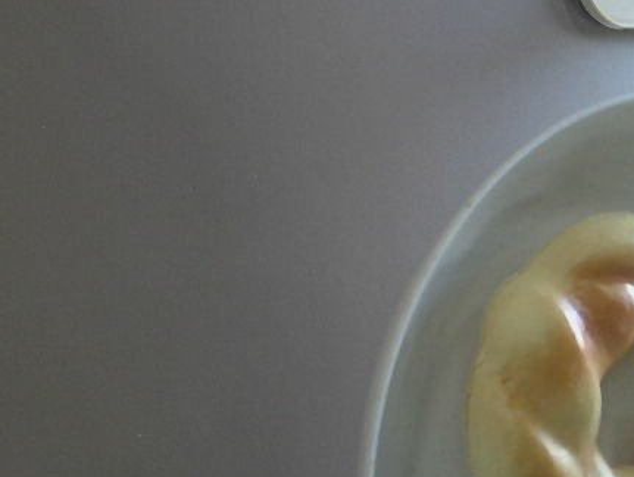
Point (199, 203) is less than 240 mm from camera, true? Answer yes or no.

No

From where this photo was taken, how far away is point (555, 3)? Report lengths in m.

Around 0.477 m

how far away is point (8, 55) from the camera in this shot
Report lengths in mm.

Around 312 mm

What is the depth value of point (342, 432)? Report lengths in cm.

Around 37.7 cm

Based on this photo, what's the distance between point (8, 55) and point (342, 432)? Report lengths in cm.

Around 25.4 cm

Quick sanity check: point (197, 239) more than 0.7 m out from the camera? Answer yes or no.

No

